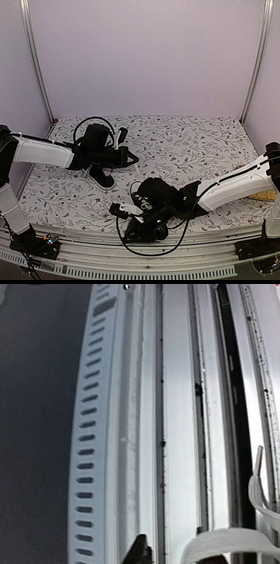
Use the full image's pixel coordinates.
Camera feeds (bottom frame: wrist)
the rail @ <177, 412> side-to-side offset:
Right: 0.4 cm
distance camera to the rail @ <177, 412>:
17.8 cm
